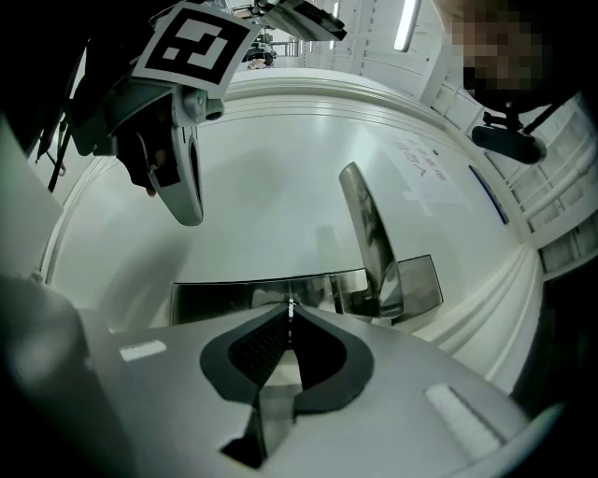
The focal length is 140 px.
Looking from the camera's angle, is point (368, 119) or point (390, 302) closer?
point (390, 302)

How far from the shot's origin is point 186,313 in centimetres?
12.0

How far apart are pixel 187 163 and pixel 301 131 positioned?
288 millimetres

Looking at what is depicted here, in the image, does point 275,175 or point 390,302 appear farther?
point 275,175

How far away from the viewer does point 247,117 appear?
330mm

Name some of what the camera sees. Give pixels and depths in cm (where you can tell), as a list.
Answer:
- thin key (291, 307)
- lock plate (216, 302): 12.9 cm

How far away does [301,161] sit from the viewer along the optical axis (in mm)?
229

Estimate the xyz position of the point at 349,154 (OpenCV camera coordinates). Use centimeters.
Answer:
(10.4, -16.1, 24.8)

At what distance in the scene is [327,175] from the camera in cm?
21.6

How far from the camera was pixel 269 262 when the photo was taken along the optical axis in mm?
152

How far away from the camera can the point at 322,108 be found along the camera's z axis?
1.225 feet

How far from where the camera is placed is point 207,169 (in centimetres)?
22.1

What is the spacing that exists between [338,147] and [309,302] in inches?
11.20

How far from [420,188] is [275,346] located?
0.34 meters

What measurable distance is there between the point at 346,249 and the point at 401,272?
0.08 meters

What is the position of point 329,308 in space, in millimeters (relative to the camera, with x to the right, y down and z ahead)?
(32, 73, 131)

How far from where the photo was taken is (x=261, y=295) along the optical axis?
135 mm

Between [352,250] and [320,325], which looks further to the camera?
[352,250]
